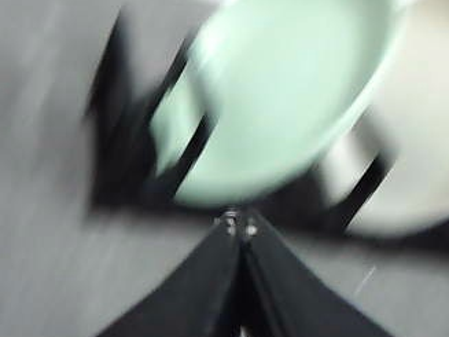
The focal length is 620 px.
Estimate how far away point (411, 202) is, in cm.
44.6
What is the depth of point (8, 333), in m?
0.295
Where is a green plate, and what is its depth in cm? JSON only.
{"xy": [287, 57], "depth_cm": 45.4}
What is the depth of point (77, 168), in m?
0.417
